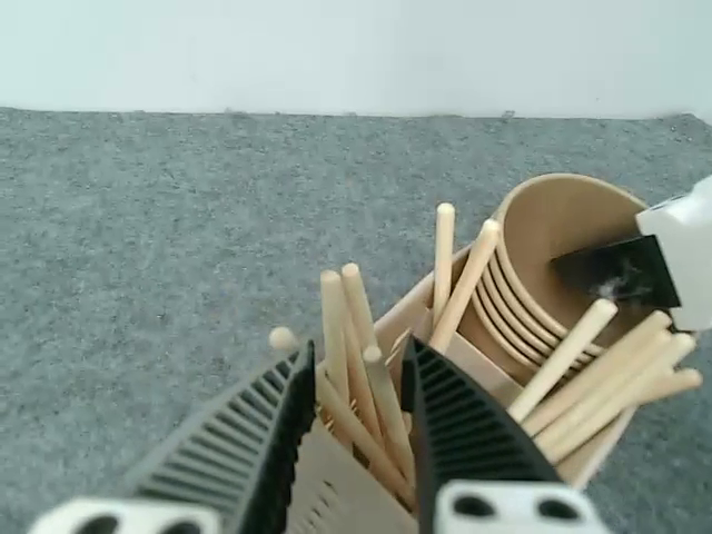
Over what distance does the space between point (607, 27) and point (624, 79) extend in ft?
0.228

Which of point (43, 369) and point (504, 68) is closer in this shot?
point (43, 369)

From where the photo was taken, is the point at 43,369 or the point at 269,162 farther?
the point at 269,162

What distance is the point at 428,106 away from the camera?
50.1 cm

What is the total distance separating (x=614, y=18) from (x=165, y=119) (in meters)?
0.420

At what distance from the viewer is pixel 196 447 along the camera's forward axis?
0.091 m

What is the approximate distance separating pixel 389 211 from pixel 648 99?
0.346 meters

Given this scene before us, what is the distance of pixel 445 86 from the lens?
1.607 ft

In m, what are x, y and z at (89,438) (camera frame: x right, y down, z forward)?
(-0.143, 0.099, 0.285)

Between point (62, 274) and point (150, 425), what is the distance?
0.120m

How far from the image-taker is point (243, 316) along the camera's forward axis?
34.4 centimetres

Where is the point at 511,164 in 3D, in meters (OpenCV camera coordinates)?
(0.157, -0.092, 0.478)

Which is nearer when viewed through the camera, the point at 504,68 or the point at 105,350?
the point at 105,350

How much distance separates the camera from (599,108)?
547mm

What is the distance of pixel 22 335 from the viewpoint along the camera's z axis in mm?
306

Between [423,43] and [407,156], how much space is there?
4.00 inches

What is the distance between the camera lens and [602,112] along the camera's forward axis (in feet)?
1.813

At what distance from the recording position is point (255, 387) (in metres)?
0.111

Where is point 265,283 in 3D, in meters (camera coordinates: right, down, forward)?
(-0.057, 0.015, 0.361)

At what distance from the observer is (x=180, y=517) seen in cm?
7.3
